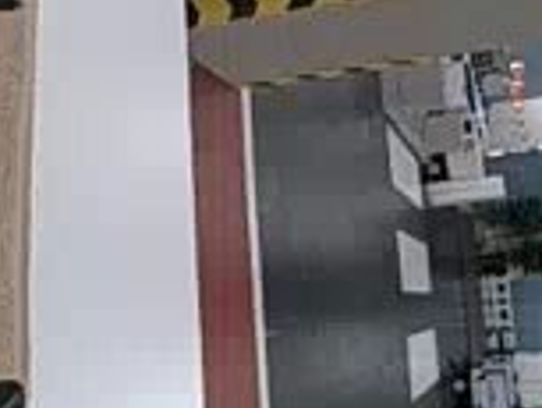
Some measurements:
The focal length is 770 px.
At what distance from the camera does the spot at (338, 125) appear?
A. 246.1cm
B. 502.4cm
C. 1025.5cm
B.
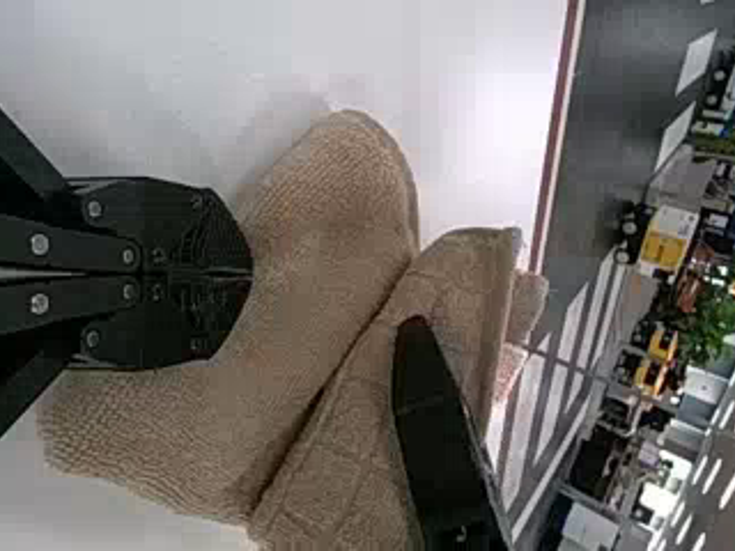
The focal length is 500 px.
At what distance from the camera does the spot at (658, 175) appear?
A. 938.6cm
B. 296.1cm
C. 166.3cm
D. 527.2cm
D.
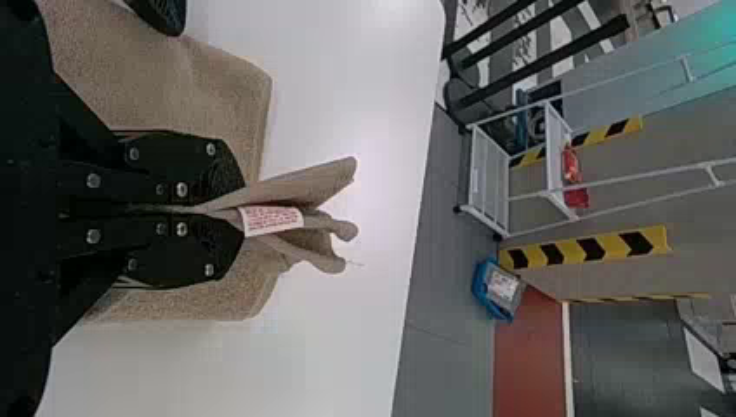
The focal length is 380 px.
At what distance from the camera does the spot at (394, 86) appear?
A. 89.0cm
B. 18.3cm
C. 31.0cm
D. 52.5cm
D.
